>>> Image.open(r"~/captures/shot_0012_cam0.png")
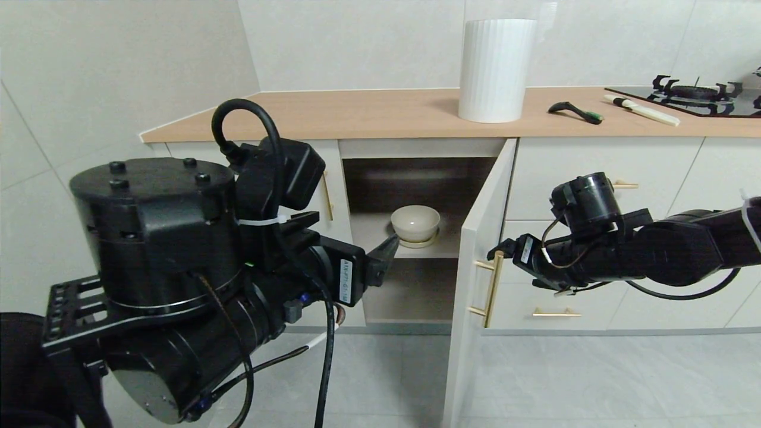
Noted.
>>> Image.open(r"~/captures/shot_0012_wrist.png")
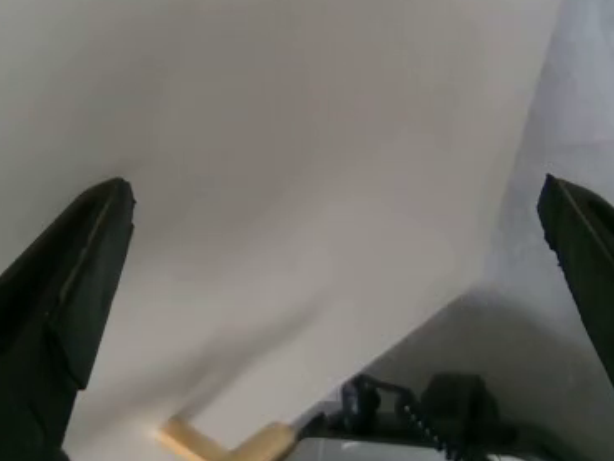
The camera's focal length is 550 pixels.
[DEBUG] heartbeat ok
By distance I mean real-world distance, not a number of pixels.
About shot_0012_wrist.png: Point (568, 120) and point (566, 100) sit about 2.4 centimetres from each other.
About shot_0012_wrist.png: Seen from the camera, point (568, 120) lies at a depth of 65.4 centimetres.
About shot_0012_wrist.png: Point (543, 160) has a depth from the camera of 67.1 centimetres.
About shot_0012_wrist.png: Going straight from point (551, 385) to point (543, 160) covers 28.8 centimetres.
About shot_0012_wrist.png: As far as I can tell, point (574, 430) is 70.4 centimetres from the camera.
